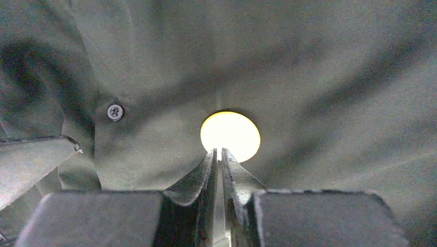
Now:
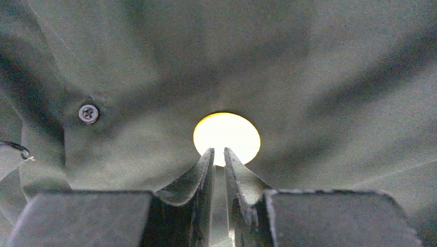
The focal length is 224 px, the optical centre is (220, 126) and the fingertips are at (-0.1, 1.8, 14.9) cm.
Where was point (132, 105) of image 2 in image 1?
[150, 105]
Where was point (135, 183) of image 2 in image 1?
[151, 176]
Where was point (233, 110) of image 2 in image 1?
[236, 109]
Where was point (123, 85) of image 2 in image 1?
[144, 88]
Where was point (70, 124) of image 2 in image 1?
[100, 121]
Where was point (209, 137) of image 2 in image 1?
[215, 135]
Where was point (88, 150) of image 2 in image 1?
[113, 143]
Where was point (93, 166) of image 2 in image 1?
[116, 157]
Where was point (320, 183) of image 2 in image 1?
[313, 180]
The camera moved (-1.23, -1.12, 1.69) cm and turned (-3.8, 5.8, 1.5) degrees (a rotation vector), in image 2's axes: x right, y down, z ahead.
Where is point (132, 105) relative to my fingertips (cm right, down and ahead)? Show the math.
Match in image 1: (150, 105)
Lens distortion: small
Corrected for the turn = (150, 105) rotated by (3.8, -5.8, -1.5) degrees = (123, 91)
Disparity in y = 91 − 105 = -14 px
Pixels from centre = 91 − 126 = -35 px
Depth = (focal length × move down − pixels from centre × move ahead) / disparity = (224 × (-1.12) − (-35) × 1.69) / (-14) = (-250.88 − (-59.15)) / (-14) = -191.73 / (-14) = 13.7 cm
Right of the camera = (x − centre x) × depth / focal length = (132 − 220) × 13.7 / 224 = -5.4 cm
Down from the camera = (y − centre y) × depth / focal length = (105 − 126) × 13.7 / 224 = -1.3 cm
From the fingertips = (right, down, depth) − fingertips = (-5.4, -1.3, 13.7) − (-0.1, 1.8, 14.9) = (-5.3, -3.1, -1.2) cm
Would the fingertips close on that exact spot? no
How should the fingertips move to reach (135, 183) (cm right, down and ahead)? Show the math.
Match in image 1: (151, 176)
Lens distortion: small
Corrected for the turn = (151, 176) rotated by (3.8, -5.8, -1.5) degrees = (128, 164)
Disparity in y = 164 − 183 = -19 px
Pixels from centre = 164 − 126 = 38 px
Depth = (focal length × move down − pixels from centre × move ahead) / disparity = (224 × (-1.12) − 38 × 1.69) / (-19) = (-250.88 − 64.22) / (-19) = -315.1 / (-19) = 16.6 cm
Right of the camera = (x − centre x) × depth / focal length = (135 − 220) × 16.6 / 224 = -6.3 cm
Down from the camera = (y − centre y) × depth / focal length = (183 − 126) × 16.6 / 224 = 4.2 cm
From the fingertips = (right, down, depth) − fingertips = (-6.3, 4.2, 16.6) − (-0.1, 1.8, 14.9) = (-6.2, 2.4, 1.7) cm
Would the fingertips close on that exact spot? no
